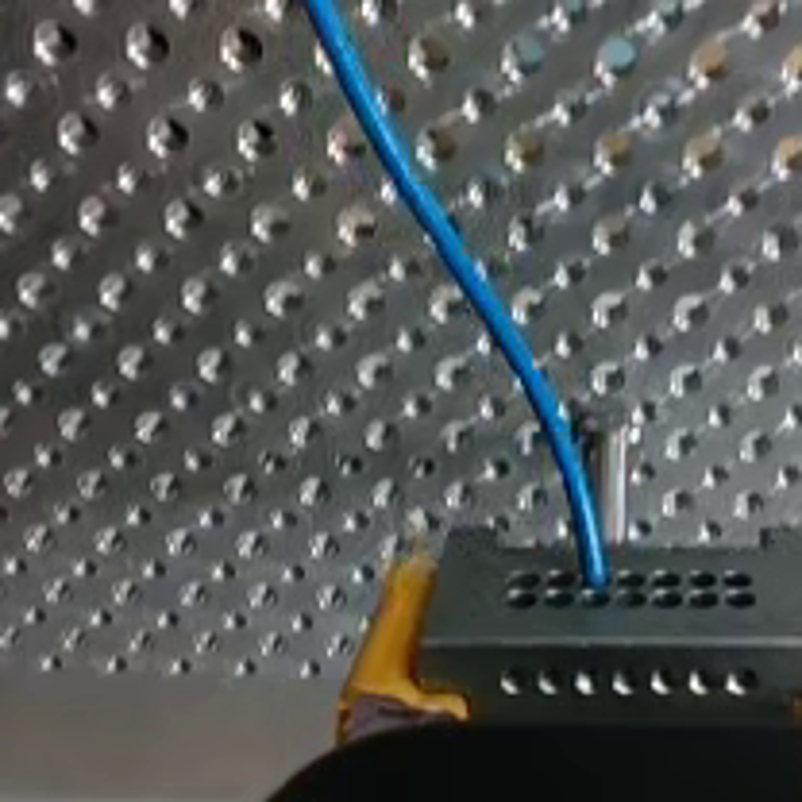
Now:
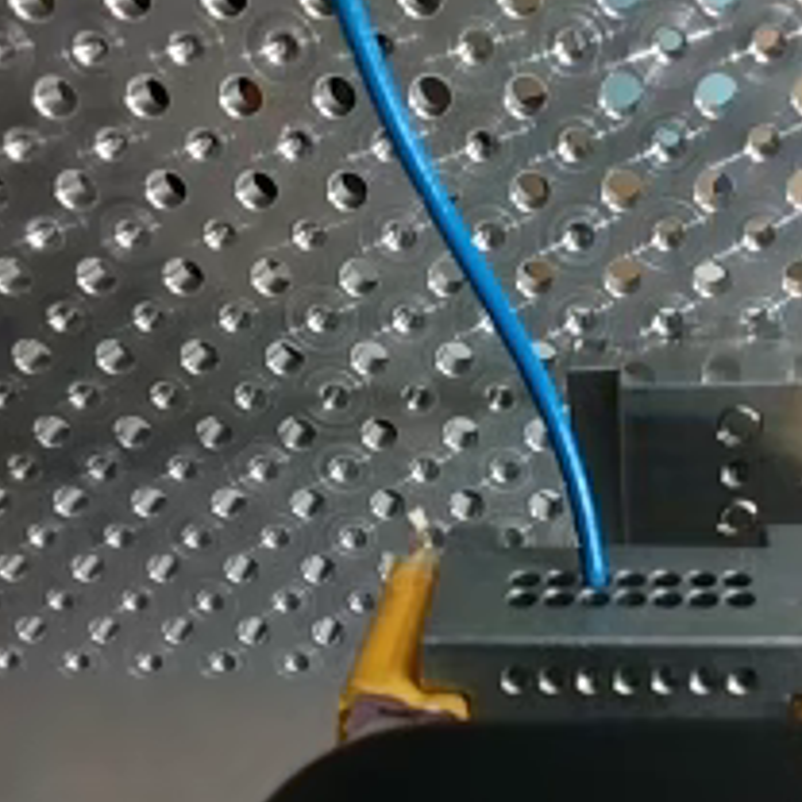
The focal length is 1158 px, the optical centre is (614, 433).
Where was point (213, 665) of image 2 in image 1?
[172, 668]
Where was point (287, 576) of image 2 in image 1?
[235, 600]
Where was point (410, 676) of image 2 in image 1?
on the gripper
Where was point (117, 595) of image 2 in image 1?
[84, 612]
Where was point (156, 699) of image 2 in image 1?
[124, 695]
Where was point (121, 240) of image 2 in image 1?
[78, 332]
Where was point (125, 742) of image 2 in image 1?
[96, 722]
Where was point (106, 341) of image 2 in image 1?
[67, 412]
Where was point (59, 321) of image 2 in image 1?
[24, 394]
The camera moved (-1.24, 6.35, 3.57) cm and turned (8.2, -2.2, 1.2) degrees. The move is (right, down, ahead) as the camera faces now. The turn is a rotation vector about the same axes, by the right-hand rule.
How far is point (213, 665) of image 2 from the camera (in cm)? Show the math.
In image 1: (172, 668)
Lens distortion: small
Corrected for the turn = (172, 668) rotated by (-8.2, 2.2, -1.2) degrees = (212, 851)
Disparity in y = 851 - 665 = 186 px
Pixels from centre = 851 - 433 = 418 px
Depth = (focal length * move down - pixels from centre * move ahead) / disparity = (1158 * 6.35 - 418 * 3.57) / 186 = (7353.3 - 1492.26) / 186 = 5861.04 / 186 = 31.5 cm
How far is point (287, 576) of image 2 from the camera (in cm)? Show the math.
In image 1: (235, 600)
Lens distortion: small
Corrected for the turn = (235, 600) rotated by (-8.2, 2.2, -1.2) degrees = (278, 779)
Disparity in y = 779 - 576 = 203 px
Pixels from centre = 779 - 433 = 346 px
Depth = (focal length * move down - pixels from centre * move ahead) / disparity = (1158 * 6.35 - 346 * 3.57) / 203 = (7353.3 - 1235.22) / 203 = 6118.08 / 203 = 30.1 cm
